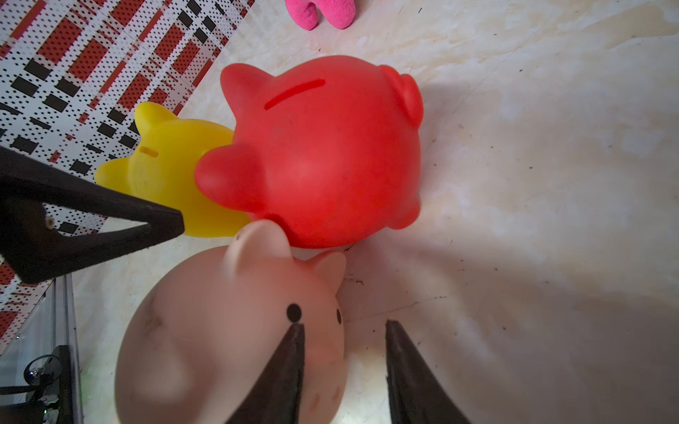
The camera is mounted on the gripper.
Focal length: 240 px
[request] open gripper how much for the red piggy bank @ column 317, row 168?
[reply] Roughly 3.9in.
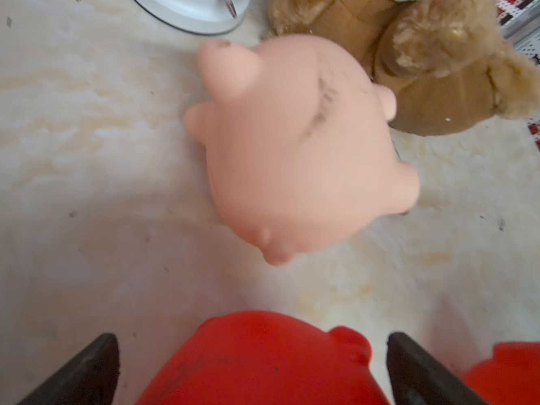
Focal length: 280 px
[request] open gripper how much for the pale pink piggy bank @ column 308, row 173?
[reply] Roughly 4.4in.
